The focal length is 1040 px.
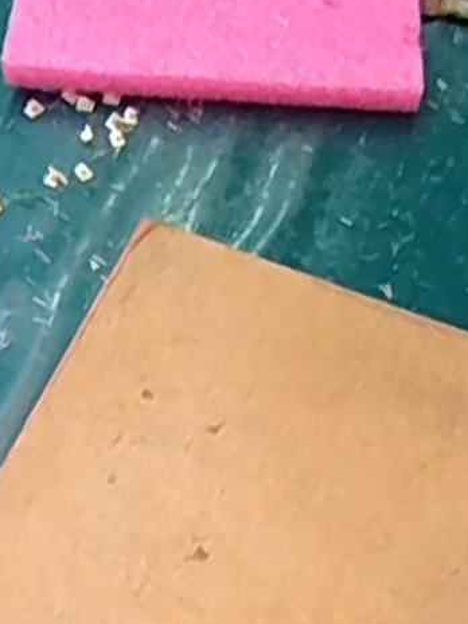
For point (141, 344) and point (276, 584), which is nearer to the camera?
point (276, 584)

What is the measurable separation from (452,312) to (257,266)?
6.5 centimetres

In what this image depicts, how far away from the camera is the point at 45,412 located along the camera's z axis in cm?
28.9

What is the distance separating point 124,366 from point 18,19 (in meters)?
0.14

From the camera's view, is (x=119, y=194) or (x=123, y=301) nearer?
(x=123, y=301)

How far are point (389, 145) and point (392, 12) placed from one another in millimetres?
49

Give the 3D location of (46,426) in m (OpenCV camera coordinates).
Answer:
(-0.051, 0.032, 0.287)

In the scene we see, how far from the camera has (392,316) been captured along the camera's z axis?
30.7 cm

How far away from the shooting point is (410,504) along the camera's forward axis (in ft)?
0.91

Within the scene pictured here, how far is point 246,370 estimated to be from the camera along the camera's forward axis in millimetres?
296

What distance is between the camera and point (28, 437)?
0.933 feet

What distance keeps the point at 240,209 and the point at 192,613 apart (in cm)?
14.3

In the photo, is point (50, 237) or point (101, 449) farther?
point (50, 237)

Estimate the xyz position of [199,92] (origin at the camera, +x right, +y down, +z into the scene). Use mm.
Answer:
(-11, -73, 364)

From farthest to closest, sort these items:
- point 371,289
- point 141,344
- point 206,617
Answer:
point 371,289, point 141,344, point 206,617

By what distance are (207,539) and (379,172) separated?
150mm

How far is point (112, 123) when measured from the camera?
366 millimetres

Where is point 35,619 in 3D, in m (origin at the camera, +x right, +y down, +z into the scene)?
(-0.050, 0.077, 0.257)

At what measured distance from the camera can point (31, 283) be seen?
33.1 cm

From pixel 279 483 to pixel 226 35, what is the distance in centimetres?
16.7

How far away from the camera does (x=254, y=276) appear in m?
0.32

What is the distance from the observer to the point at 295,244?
343 mm

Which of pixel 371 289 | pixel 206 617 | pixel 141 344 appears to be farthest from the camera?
pixel 371 289
